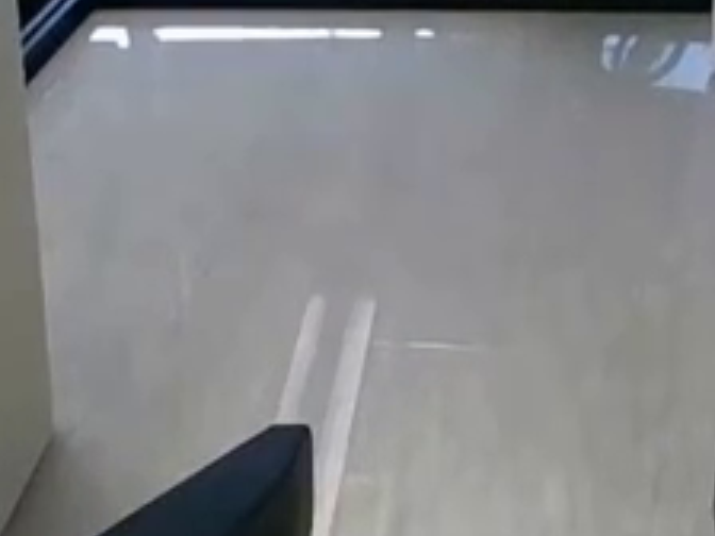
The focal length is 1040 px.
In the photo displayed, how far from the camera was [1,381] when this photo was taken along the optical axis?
0.38 m

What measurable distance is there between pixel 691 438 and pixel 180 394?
22.5cm

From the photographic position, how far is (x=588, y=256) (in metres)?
0.53

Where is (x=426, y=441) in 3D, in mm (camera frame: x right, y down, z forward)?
(29, 74, 434)

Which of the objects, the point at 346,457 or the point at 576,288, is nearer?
the point at 346,457

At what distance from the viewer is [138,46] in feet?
2.59

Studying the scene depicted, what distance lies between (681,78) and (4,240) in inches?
18.52

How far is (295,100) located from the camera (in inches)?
27.38

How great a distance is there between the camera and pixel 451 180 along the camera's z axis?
600 mm

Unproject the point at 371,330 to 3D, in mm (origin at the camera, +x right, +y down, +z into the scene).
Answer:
(8, 30, 497)

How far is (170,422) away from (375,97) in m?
0.31

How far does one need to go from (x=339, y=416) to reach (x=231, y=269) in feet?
0.43

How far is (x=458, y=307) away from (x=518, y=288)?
1.34 inches

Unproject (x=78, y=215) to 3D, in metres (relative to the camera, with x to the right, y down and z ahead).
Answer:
(-0.160, -0.030, 0.604)

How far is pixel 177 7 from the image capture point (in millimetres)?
843

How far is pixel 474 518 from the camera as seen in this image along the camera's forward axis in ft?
1.31

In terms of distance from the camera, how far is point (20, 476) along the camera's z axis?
0.42 metres

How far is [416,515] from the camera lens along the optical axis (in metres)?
0.40

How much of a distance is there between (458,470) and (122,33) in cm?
52.5
